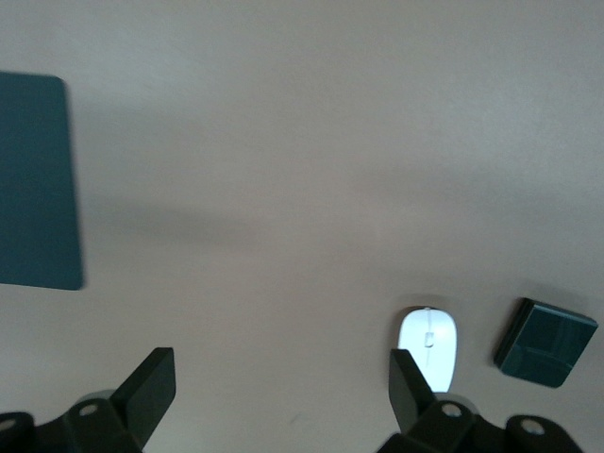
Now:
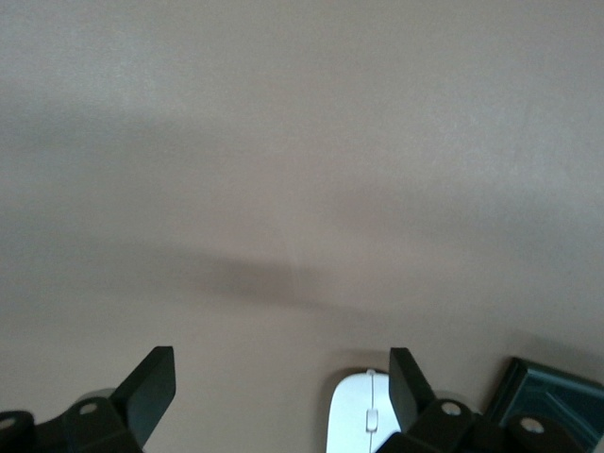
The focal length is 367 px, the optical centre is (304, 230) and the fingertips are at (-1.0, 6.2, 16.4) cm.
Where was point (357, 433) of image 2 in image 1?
[419, 348]
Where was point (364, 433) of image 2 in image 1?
[424, 348]
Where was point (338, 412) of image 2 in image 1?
[406, 335]
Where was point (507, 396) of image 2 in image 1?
[520, 323]
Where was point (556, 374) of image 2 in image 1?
[554, 308]
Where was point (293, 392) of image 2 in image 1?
[374, 323]
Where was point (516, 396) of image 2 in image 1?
[526, 323]
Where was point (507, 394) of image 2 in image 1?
[520, 322]
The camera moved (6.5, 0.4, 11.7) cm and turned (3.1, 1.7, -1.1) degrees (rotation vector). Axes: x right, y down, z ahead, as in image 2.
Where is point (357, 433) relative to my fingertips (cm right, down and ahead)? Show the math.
Same point in image 1: (419, 348)
Lens distortion: small
Corrected for the turn = (419, 348) rotated by (-3.1, -1.7, 1.1) degrees = (407, 371)
Disparity in y = 371 - 433 = -62 px
Pixels from centre = 371 - 230 = 141 px
Depth = (focal length * move down - pixels from centre * move ahead) / disparity = (367 * 0.4 - 141 * 11.7) / (-62) = (146.8 - 1649.7) / (-62) = -1502.9 / (-62) = 24.2 cm
Right of the camera = (x - centre x) * depth / focal length = (357 - 304) * 24.2 / 367 = 3.5 cm
Down from the camera = (y - centre y) * depth / focal length = (433 - 230) * 24.2 / 367 = 13.4 cm
Offset = (right, down, depth) - fingertips = (3.5, 13.4, 24.2) - (-1.0, 6.2, 16.4) = (4.5, 7.2, 7.8) cm
Is that point where the fingertips would close? no
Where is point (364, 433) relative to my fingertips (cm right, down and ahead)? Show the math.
Same point in image 1: (424, 348)
Lens distortion: small
Corrected for the turn = (424, 348) rotated by (-3.1, -1.7, 1.1) degrees = (412, 371)
Disparity in y = 371 - 433 = -62 px
Pixels from centre = 371 - 230 = 141 px
Depth = (focal length * move down - pixels from centre * move ahead) / disparity = (367 * 0.4 - 141 * 11.7) / (-62) = (146.8 - 1649.7) / (-62) = -1502.9 / (-62) = 24.2 cm
Right of the camera = (x - centre x) * depth / focal length = (364 - 304) * 24.2 / 367 = 4.0 cm
Down from the camera = (y - centre y) * depth / focal length = (433 - 230) * 24.2 / 367 = 13.4 cm
Offset = (right, down, depth) - fingertips = (4.0, 13.4, 24.2) - (-1.0, 6.2, 16.4) = (5.0, 7.2, 7.8) cm
Is that point where the fingertips would close? no
